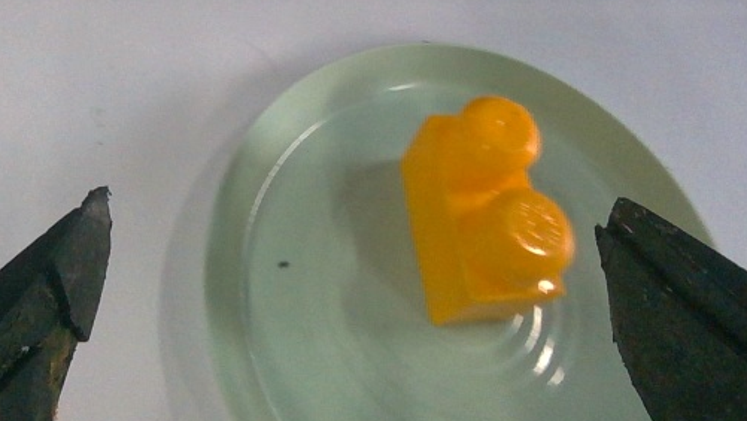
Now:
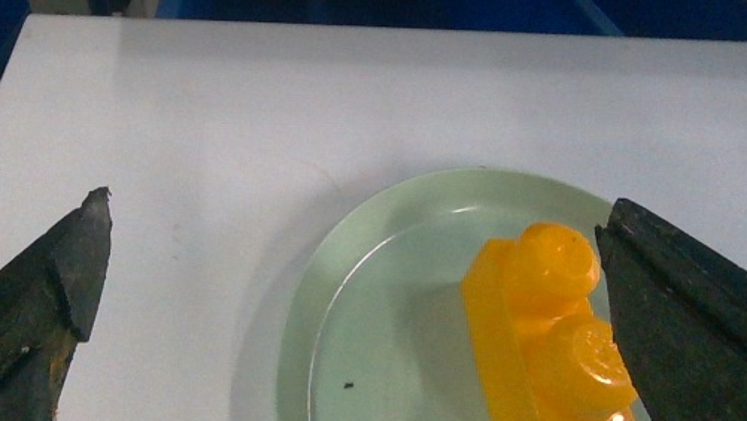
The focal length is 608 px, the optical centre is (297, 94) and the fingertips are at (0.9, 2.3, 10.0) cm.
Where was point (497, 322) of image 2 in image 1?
[435, 198]
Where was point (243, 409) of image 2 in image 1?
[173, 292]
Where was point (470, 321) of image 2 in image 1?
[409, 197]
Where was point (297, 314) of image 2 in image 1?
[228, 197]
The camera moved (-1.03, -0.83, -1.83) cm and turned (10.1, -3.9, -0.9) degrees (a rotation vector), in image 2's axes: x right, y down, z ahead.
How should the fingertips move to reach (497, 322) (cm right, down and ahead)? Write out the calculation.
In image 1: (435, 198)
Lens distortion: small, but there's too little parallax to triangulate reliably
Depth by eye ≈ 19.7 cm
Right of the camera = (x − centre x) × depth ÷ focal length = (497 − 297) × 19.7 ÷ 608 = 6.5 cm
Down from the camera = (y − centre y) × depth ÷ focal length = (322 − 94) × 19.7 ÷ 608 = 7.4 cm
From the fingertips = (right, down, depth) − fingertips = (6.5, 7.4, 19.7) − (0.9, 2.3, 10.0) = (5.6, 5.1, 9.7) cm
If I closed now, would that point be between the fingertips? no
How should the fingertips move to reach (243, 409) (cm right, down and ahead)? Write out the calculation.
In image 1: (173, 292)
Lens distortion: small
With the camera's turn undone = (173, 292) rotated by (-10.1, 3.9, 0.9) degrees = (204, 414)
Shift in x = 204 − 243 = -39 px
Pixels from centre = 204 − 297 = -93 px
Depth = (focal length × move right − pixels from centre × move ahead) ÷ shift = (608 × (-1.03) − (-93) × (-1.83)) ÷ (-39) = (-626.24 − 170.19) ÷ (-39) = -796.43 ÷ (-39) = 20.4 cm
Right of the camera = (x − centre x) × depth ÷ focal length = (243 − 297) × 20.4 ÷ 608 = -1.8 cm
Down from the camera = (y − centre y) × depth ÷ focal length = (409 − 94) × 20.4 ÷ 608 = 10.6 cm
From the fingertips = (right, down, depth) − fingertips = (-1.8, 10.6, 20.4) − (0.9, 2.3, 10.0) = (-2.7, 8.3, 10.4) cm
If I closed now, would that point be between the fingertips? no
